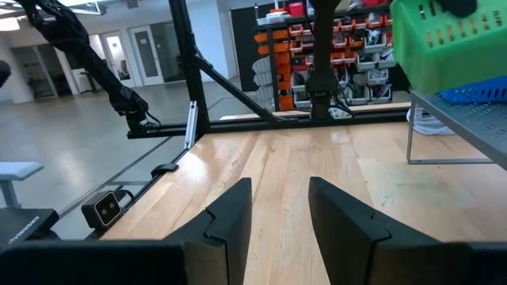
Query: To protect a centred gripper from the blue basket at pixel <486, 91>, on which side should a bumper pad go, right or left?
Result: right
Query: Suppose a robot must pull the green basket at pixel <449, 47>, not push it, so it ends up further off-centre in the image. Which side of the green basket at pixel <449, 47> should the gripper hold, right or left?
Result: right
